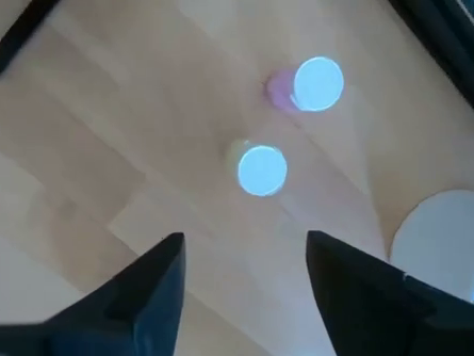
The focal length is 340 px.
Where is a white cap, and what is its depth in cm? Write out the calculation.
Pixel: (319, 79)
Endpoints: (315, 111), (322, 57)
Span in pixels = sqrt((322 - 315)^2 + (111 - 57)^2) = 54 px
Real span: about 2.6 cm
Depth = focal length * real span / span in pixels = 340 * 2.6 / 54 = 16.4 cm
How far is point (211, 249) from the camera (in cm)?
25.3
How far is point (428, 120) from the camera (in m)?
0.25
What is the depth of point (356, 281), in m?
0.07
